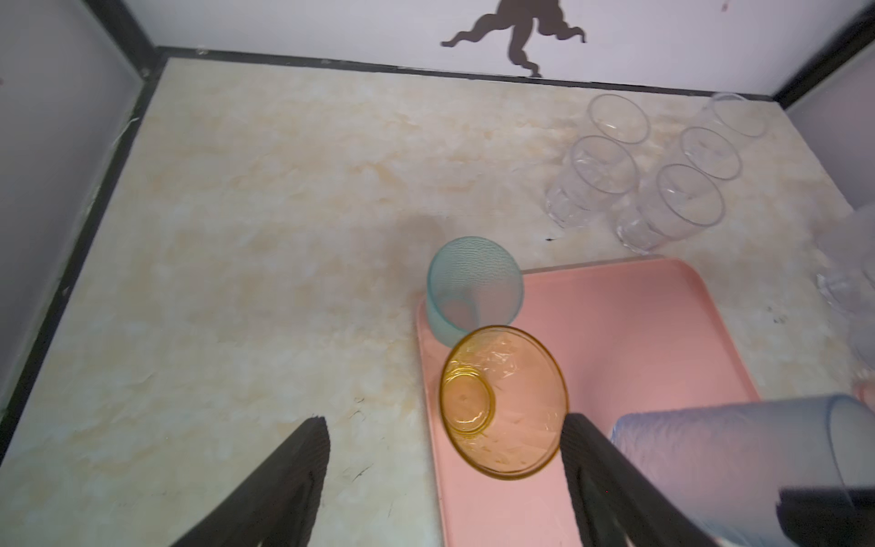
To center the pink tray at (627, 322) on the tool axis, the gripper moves 23.2 centimeters right and 14.5 centimeters down.
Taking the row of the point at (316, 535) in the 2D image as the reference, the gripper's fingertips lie above it.
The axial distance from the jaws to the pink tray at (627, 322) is 24.1 centimeters.
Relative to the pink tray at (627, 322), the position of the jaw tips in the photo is lower.
